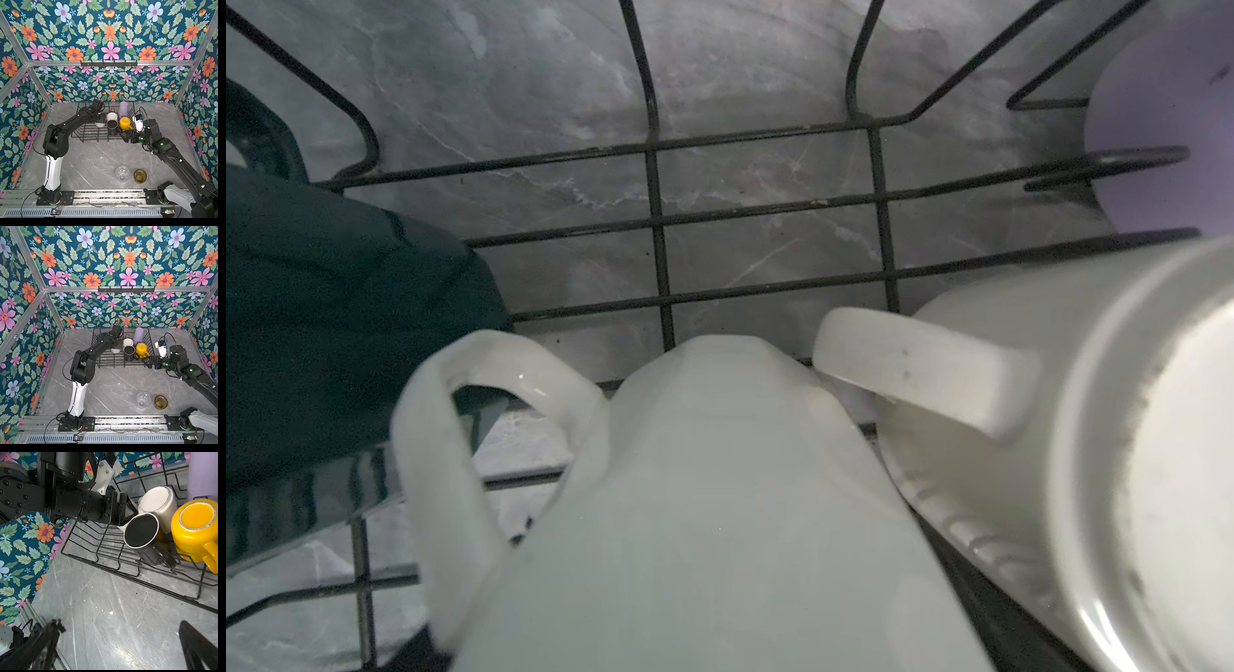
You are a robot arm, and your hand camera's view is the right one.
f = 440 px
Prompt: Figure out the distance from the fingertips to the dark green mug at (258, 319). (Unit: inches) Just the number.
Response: 3.7

